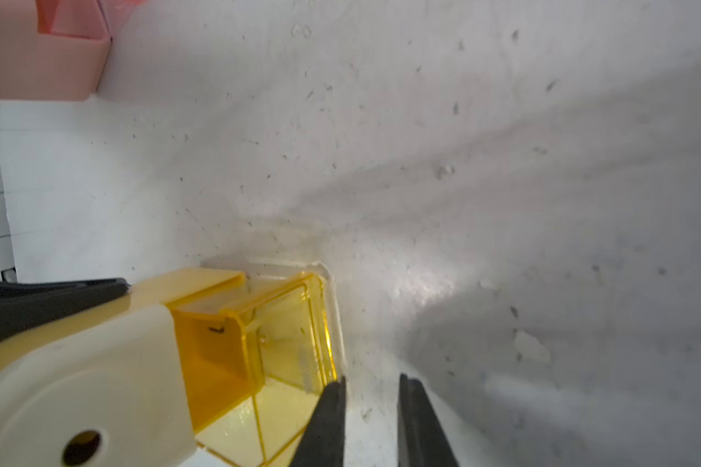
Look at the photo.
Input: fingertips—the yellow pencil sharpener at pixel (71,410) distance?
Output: 0.077 meters
